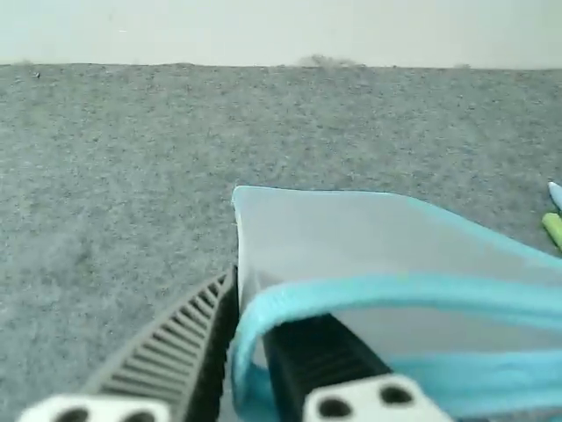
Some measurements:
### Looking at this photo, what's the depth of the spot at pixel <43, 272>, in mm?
267 mm

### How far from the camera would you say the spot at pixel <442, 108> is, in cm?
39.9 cm

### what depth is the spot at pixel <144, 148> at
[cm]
35.4 cm

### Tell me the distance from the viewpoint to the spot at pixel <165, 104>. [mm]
399 mm

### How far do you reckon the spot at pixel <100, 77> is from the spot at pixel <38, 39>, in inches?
3.3 in

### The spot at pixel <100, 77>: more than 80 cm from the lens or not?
No

